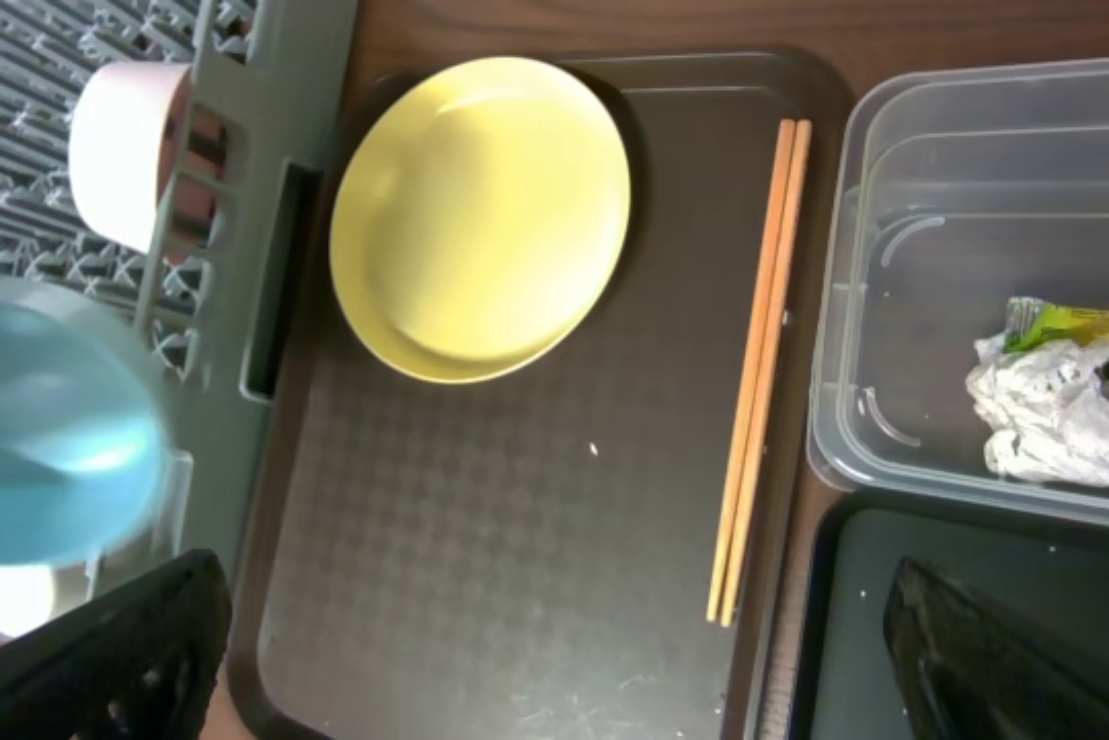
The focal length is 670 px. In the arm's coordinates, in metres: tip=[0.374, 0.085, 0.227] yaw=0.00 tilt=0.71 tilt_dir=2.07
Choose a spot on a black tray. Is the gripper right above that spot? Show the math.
Black tray: pixel (1103, 584)
Going straight down, the gripper lands at: (741, 528)
Error right in the picture ~ 0.132 m
Error up in the picture ~ -0.018 m
Picture right, in the arm's axes = (cos(yaw), sin(yaw)) = (cos(0.00), sin(0.00)) = (1.000, 0.000)
Picture up, in the arm's axes = (-sin(yaw), cos(yaw)) = (0.000, 1.000)
Move = error right * picture right + error up * picture up = 0.132 * (1.000, 0.000) + (-0.018) * (0.000, 1.000) = (0.132, -0.018) m
Goal = tip + move = (0.374, 0.085) + (0.132, -0.018) = (0.506, 0.067) m
Distance to move = sqrt(0.132**2 + (-0.018)**2) = 0.133 m
Lined up (within 0.02 m)? 0.133 >= 0.02, so no
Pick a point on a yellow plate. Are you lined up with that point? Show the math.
Yellow plate: pixel (479, 225)
Going straight down, the gripper lands at: (741, 528)
Error right in the picture ~ -0.138 m
Error up in the picture ~ 0.166 m
Picture right, in the arm's axes = (cos(yaw), sin(yaw)) = (cos(0.00), sin(0.00)) = (1.000, 0.000)
Picture up, in the arm's axes = (-sin(yaw), cos(yaw)) = (0.000, 1.000)
Move = error right * picture right + error up * picture up = -0.138 * (1.000, 0.000) + 0.166 * (0.000, 1.000) = (-0.138, 0.166) m
Goal = tip + move = (0.374, 0.085) + (-0.138, 0.166) = (0.236, 0.251) m
Distance to move = sqrt((-0.138)**2 + 0.166**2) = 0.216 m
Lined up (within 0.02 m)? 0.216 >= 0.02, so no
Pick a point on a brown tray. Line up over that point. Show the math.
Brown tray: pixel (475, 574)
Going straight down, the gripper lands at: (741, 528)
Error right in the picture ~ -0.137 m
Error up in the picture ~ -0.027 m
Picture right, in the arm's axes = (cos(yaw), sin(yaw)) = (cos(0.00), sin(0.00)) = (1.000, 0.000)
Picture up, in the arm's axes = (-sin(yaw), cos(yaw)) = (0.000, 1.000)
Move = error right * picture right + error up * picture up = -0.137 * (1.000, 0.000) + (-0.027) * (0.000, 1.000) = (-0.137, -0.027) m
Goal = tip + move = (0.374, 0.085) + (-0.137, -0.027) = (0.237, 0.058) m
Distance to move = sqrt((-0.137)**2 + (-0.027)**2) = 0.140 m
Lined up before moving (within 0.02 m)? 0.140 >= 0.02, so no
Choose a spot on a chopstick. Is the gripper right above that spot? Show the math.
Chopstick: pixel (775, 305)
Going straight down, the gripper lands at: (741, 528)
Error right in the picture ~ 0.020 m
Error up in the picture ~ 0.102 m
Picture right, in the arm's axes = (cos(yaw), sin(yaw)) = (cos(0.00), sin(0.00)) = (1.000, 0.000)
Picture up, in the arm's axes = (-sin(yaw), cos(yaw)) = (0.000, 1.000)
Move = error right * picture right + error up * picture up = 0.020 * (1.000, 0.000) + 0.102 * (0.000, 1.000) = (0.020, 0.102) m
Goal = tip + move = (0.374, 0.085) + (0.020, 0.102) = (0.394, 0.187) m
Distance to move = sqrt(0.020**2 + 0.102**2) = 0.104 m
Lined up (within 0.02 m)? 0.104 >= 0.02, so no
